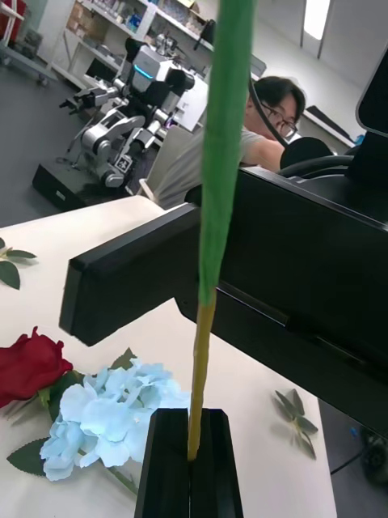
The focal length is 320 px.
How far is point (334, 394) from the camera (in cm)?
11.3
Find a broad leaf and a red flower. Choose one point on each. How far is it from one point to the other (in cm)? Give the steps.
Broad leaf: pixel (28, 457), depth ≈ 30.8 cm
Red flower: pixel (22, 369), depth ≈ 32.5 cm
Difference across the image ≈ 8.3 cm
Depth difference = 32.5 - 30.8 = 1.7 cm
Distance = √(difference across the image² + depth difference²) = √(8.3² + 1.7²) = 8.5 cm
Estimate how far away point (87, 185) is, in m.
2.448
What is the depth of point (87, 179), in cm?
254.9
